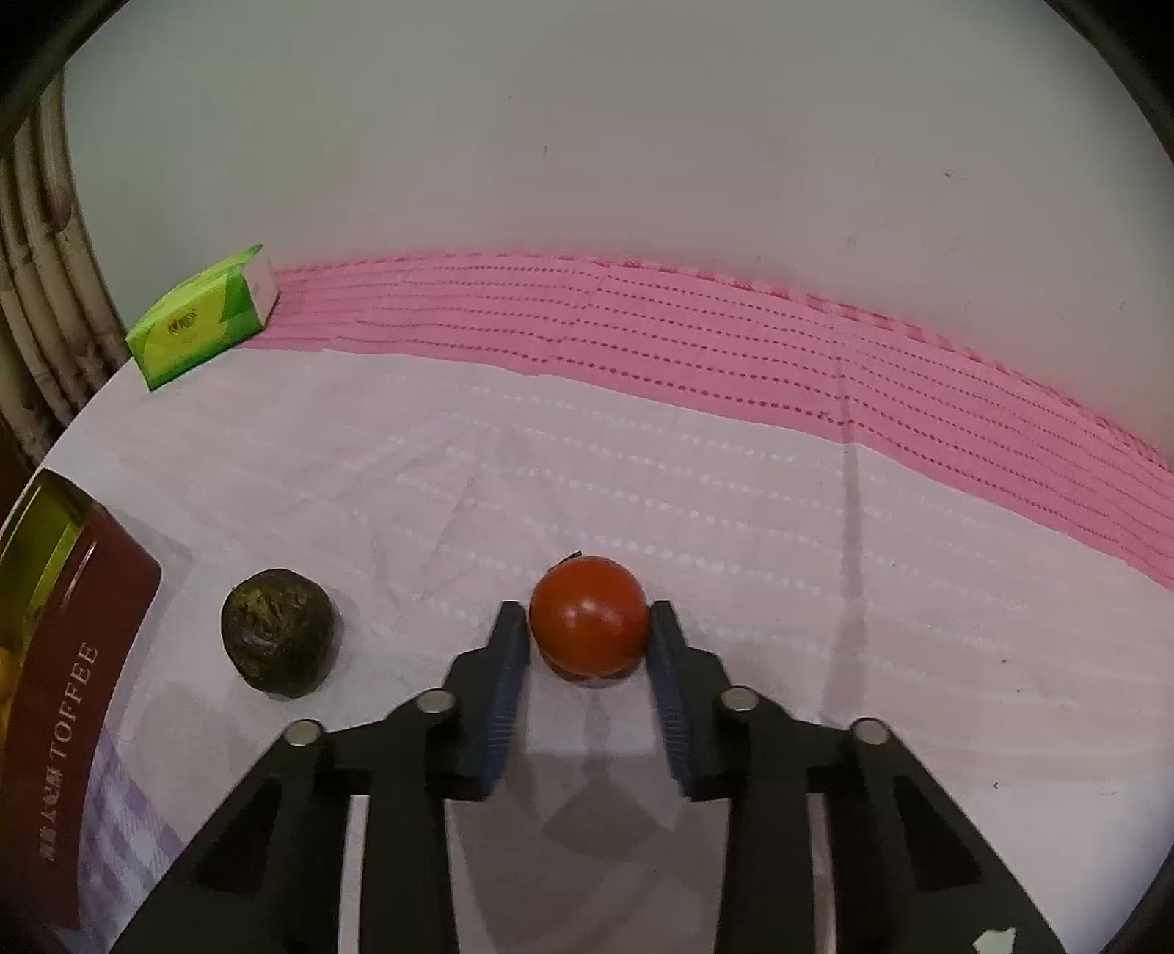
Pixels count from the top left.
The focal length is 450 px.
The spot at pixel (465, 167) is 77 millimetres above the tabletop.
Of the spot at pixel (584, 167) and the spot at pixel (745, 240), the spot at pixel (745, 240) is lower.
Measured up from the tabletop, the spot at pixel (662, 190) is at 58 millimetres.
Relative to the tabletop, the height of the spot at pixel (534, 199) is 47 millimetres.
